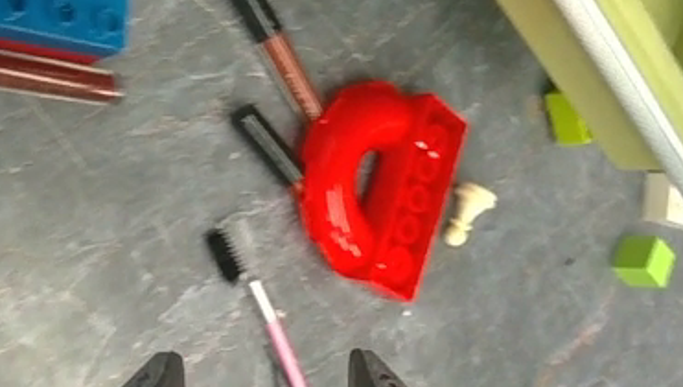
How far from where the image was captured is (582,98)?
1.139 feet

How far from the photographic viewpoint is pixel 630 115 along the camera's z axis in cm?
33.6

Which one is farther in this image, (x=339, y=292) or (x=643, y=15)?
(x=339, y=292)

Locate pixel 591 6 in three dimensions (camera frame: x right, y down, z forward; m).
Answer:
(0.088, -0.066, 0.298)

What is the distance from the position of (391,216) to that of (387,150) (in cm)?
3.4

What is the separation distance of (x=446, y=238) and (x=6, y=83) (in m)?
0.238

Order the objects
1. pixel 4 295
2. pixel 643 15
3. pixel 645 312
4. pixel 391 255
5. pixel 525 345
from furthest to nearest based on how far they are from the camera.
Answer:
pixel 645 312
pixel 525 345
pixel 391 255
pixel 643 15
pixel 4 295

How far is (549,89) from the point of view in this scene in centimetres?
48.8

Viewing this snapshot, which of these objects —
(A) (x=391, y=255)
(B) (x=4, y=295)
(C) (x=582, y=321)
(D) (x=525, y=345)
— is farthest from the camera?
(C) (x=582, y=321)

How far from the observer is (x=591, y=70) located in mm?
331

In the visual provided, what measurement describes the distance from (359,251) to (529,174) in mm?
154

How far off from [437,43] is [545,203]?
0.410 ft

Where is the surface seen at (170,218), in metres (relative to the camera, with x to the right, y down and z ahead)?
(-0.071, 0.010, 0.325)

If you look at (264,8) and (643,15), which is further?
(264,8)

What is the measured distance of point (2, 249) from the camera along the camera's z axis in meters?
0.281

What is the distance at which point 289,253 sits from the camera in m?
0.365

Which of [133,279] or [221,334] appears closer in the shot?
[133,279]

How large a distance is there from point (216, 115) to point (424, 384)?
0.602 feet

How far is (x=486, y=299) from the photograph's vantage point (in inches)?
17.79

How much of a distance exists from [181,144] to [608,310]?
32.6 cm

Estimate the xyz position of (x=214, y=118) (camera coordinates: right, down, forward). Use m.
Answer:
(-0.055, -0.031, 0.341)

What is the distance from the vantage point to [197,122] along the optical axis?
335mm

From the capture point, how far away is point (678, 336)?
586mm
